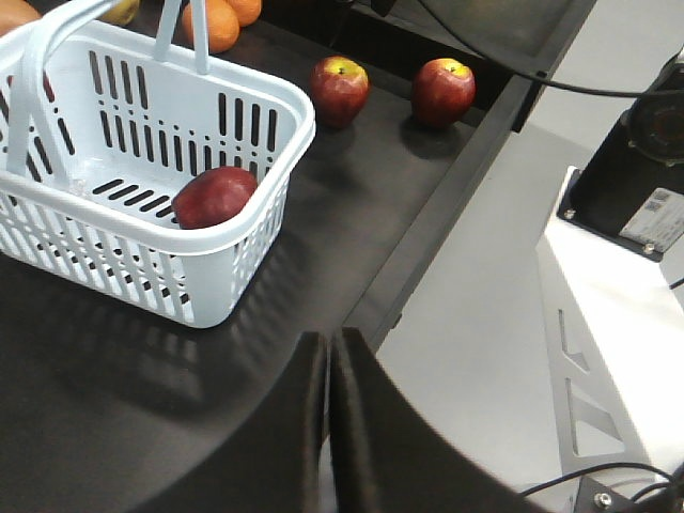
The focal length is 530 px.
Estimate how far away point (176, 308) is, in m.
0.42
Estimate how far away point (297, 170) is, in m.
0.61
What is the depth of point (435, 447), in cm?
7.3
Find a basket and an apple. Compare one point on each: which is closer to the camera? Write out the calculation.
Basket: pixel (118, 114), depth ~ 51.4 cm
Apple: pixel (442, 91), depth ~ 63.6 cm
Depths: 51.4 < 63.6
Closer to the camera: basket
